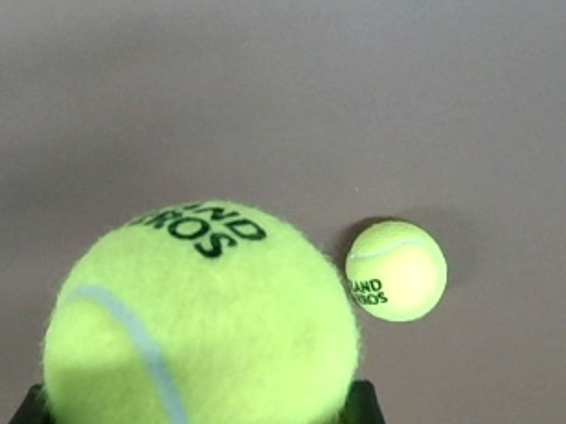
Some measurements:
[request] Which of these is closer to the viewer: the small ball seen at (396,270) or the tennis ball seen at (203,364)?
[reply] The tennis ball is closest.
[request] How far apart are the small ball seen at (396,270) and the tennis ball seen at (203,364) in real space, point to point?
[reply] Around 348 mm, point to point.
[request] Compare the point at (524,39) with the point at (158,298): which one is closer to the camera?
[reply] The closer one is the point at (158,298).
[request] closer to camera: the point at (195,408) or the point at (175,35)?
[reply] The point at (195,408), by the look of it.
